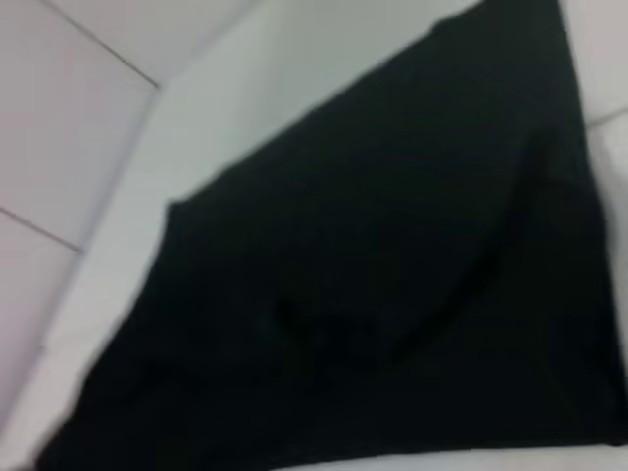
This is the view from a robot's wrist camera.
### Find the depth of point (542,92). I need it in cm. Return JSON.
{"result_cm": 40.1}

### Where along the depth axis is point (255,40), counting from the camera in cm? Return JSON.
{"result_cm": 90.3}

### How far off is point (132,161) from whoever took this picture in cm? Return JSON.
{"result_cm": 103.6}

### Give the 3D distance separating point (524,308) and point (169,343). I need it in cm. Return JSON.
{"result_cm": 37.6}

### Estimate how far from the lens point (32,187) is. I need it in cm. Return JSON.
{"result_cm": 93.6}

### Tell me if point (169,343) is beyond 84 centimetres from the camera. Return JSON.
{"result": false}

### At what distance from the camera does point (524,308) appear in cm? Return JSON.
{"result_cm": 32.2}

